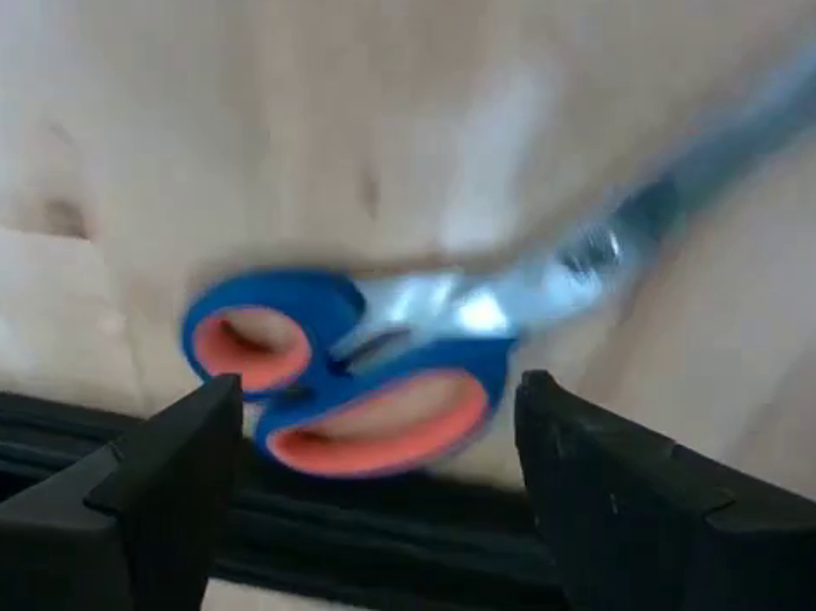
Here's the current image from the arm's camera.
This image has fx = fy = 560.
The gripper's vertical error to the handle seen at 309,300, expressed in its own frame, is 0.007 m up.
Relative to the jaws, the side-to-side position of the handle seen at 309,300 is 0.015 m to the left.
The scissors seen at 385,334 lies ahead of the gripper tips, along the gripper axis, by 0.044 m.
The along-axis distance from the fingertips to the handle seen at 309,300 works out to 0.039 m.
